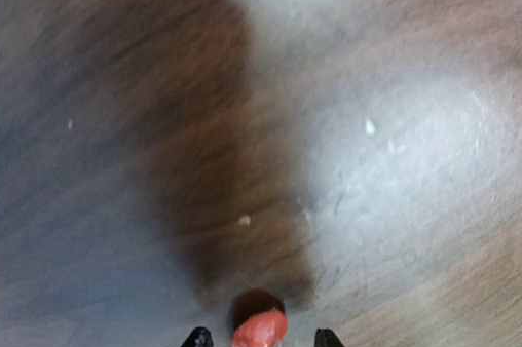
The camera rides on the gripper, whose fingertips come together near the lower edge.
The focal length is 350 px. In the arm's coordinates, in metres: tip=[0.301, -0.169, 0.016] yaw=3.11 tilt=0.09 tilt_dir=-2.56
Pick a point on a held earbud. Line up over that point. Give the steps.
Held earbud: at (259, 340)
Where the gripper would land: (262, 333)
Gap right in the image ≈ 0.000 m
Gap up in the image ≈ -0.002 m
Image right, in the arm's axes = (cos(yaw), sin(yaw)) = (cos(3.11), sin(3.11)) = (-1.000, 0.032)
Image up, in the arm's axes = (-sin(yaw), cos(yaw)) = (-0.032, -1.000)
Move = gap right * image right + gap up * image up = 0.000 * (-1.000, 0.032) + (-0.002) * (-0.032, -1.000) = (0.000, 0.002) m
Target = tip + move = (0.301, -0.169) + (0.000, 0.002) = (0.301, -0.167) m
Distance to move = sqrt(0.000^2 + 0.002^2) = 0.002 m
Lined up before the move (within 0.02 m)? 0.002 < 0.02, so yes
